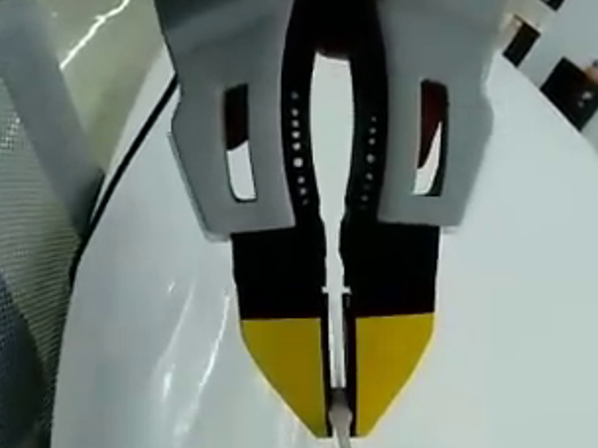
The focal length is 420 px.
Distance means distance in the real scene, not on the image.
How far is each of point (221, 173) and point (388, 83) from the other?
0.152ft

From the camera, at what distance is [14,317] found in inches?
7.90

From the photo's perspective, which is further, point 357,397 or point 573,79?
point 573,79

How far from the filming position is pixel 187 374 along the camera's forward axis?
0.23m

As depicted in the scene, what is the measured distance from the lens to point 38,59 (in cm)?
22.8

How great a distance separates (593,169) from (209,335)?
3.526ft

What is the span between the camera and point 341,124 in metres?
0.49

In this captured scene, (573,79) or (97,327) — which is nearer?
(97,327)

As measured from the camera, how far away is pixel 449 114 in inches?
3.72

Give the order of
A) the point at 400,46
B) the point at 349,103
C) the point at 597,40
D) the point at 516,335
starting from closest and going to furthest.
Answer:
the point at 400,46 → the point at 516,335 → the point at 349,103 → the point at 597,40

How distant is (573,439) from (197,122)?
386 millimetres

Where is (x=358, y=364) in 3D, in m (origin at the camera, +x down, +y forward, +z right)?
(0.041, 0.117, 0.017)

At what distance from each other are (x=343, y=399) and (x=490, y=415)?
21.8 cm

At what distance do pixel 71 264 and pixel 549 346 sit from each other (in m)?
0.43

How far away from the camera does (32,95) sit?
0.23 meters

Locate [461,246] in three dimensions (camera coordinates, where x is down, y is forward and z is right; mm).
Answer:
(22, 410, 168)

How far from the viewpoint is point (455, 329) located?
0.32 metres

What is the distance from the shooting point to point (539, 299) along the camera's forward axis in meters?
0.40

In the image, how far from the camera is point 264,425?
219 millimetres

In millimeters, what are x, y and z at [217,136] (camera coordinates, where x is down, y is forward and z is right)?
(-21, 100, -20)

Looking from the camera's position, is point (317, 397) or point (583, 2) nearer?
point (317, 397)

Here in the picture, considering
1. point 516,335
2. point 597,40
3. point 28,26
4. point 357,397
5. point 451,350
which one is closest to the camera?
point 357,397
